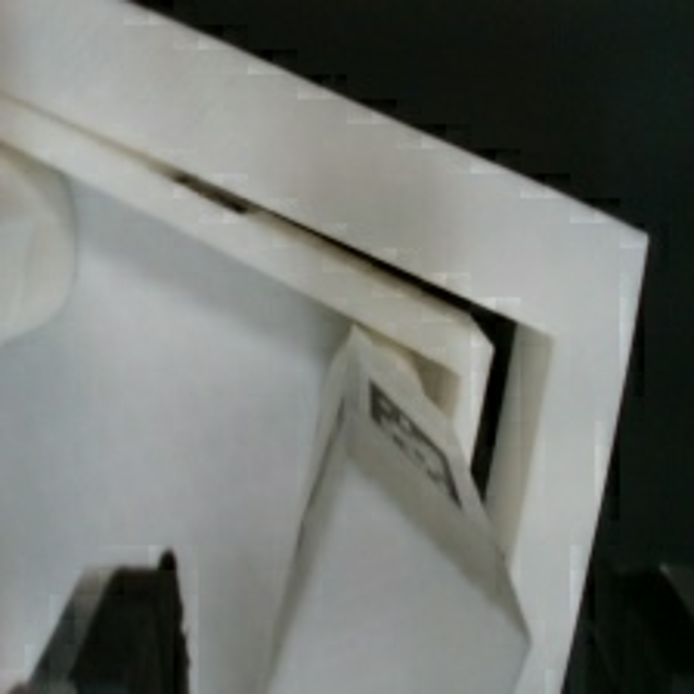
Question: What is the depth value of the spot at x=271, y=202?
Answer: 129 millimetres

Question: What is the depth value of the spot at x=230, y=395?
Answer: 161 millimetres

Question: What is the depth value of the spot at x=649, y=497?
Answer: 164 millimetres

Question: What is the depth value of the spot at x=75, y=63?
Answer: 126 millimetres

Question: What is the depth value of the spot at x=339, y=453?
Answer: 74 millimetres

Question: What is the depth value of the spot at x=456, y=587?
Answer: 71 millimetres

Question: What depth does the camera see the spot at x=329, y=72 at?
Answer: 151 millimetres

